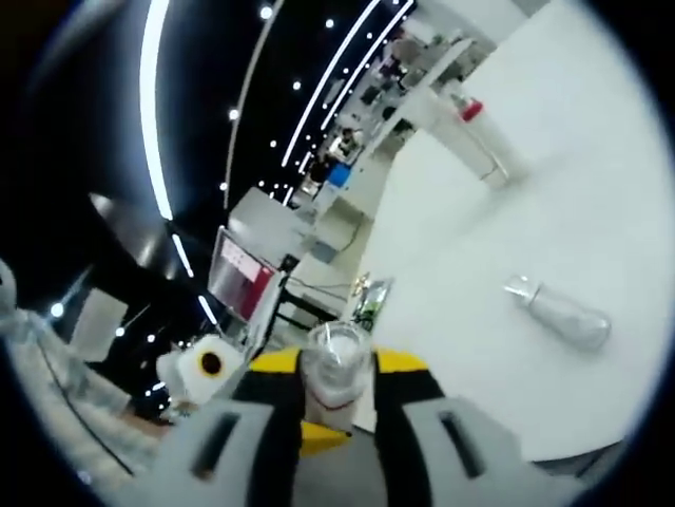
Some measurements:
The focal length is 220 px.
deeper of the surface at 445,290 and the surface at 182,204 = The surface at 182,204
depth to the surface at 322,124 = 5.09 m
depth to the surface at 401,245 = 0.48 m
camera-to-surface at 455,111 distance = 0.21 m
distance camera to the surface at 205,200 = 3.50 m
